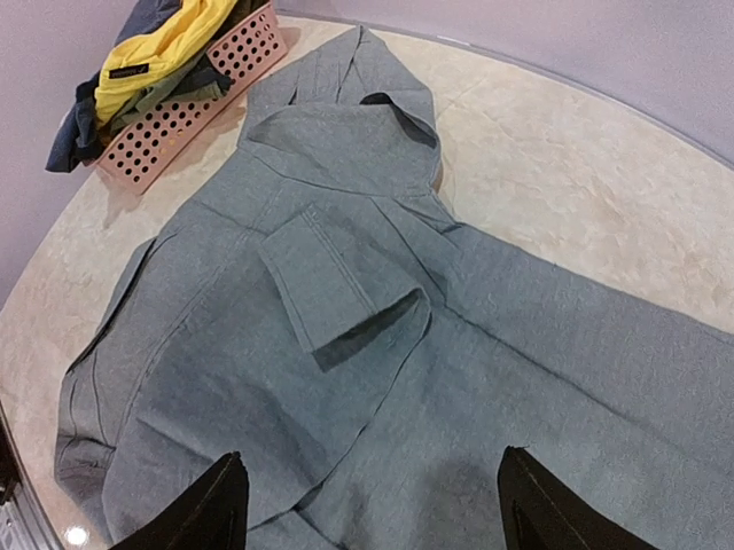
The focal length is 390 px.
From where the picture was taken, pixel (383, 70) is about 15 inches away.
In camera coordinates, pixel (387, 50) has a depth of 16 inches.
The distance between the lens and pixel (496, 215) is 12 inches.
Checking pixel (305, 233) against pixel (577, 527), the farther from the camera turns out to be pixel (305, 233).
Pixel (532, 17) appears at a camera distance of 12 inches.
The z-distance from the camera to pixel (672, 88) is 10 inches.
